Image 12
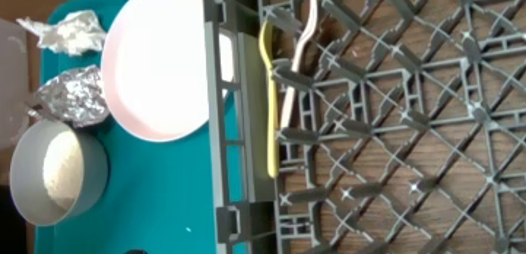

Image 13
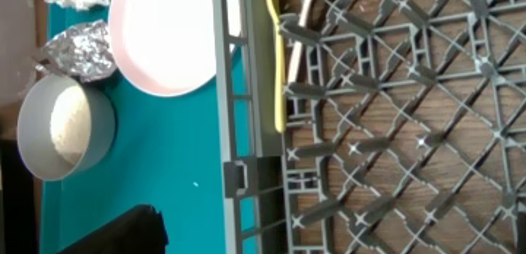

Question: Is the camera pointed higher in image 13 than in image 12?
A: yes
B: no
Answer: B

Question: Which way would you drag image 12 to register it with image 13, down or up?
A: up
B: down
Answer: A

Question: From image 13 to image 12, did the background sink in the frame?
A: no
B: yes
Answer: B

